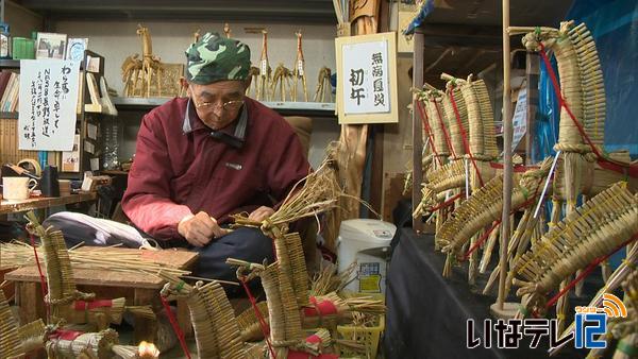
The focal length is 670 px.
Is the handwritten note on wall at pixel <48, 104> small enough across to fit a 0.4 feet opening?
no
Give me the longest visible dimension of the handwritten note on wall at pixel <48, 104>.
1.0 feet
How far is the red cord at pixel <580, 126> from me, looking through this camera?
3.5 feet
